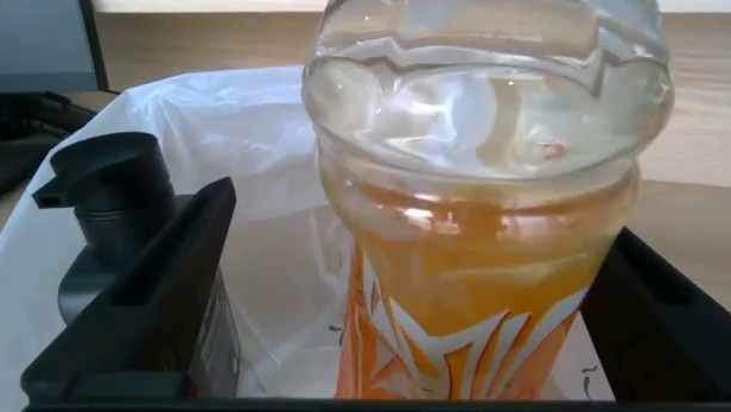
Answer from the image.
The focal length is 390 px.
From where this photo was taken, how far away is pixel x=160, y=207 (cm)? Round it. Around 13cm
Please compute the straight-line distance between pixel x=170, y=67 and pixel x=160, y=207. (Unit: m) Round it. Around 0.37m
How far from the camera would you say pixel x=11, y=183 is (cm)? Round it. Around 39cm
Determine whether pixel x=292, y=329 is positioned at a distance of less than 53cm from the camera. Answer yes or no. Yes
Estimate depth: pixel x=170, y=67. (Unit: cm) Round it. Around 43cm
